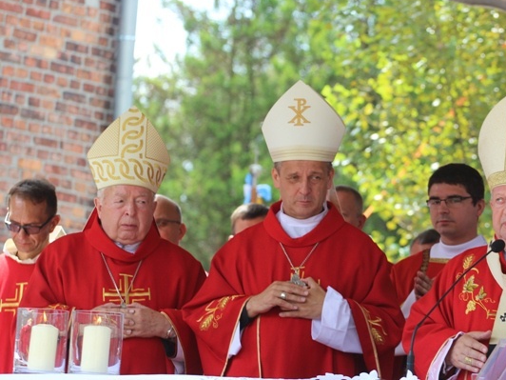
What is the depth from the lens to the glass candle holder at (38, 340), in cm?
671.7
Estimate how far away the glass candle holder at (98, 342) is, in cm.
665.9
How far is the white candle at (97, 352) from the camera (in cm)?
661.6
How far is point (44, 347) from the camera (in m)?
6.594
